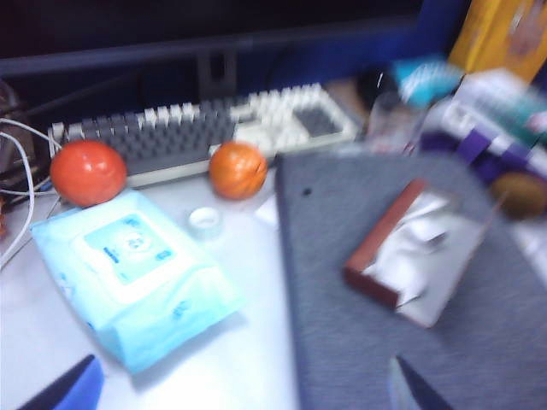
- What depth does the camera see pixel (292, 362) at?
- 357 millimeters
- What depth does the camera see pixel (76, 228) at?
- 409 millimeters
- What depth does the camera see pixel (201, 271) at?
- 378 millimeters
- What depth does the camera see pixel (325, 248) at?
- 430 millimeters
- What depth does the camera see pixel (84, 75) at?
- 564 millimeters
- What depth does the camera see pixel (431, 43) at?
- 828 millimeters
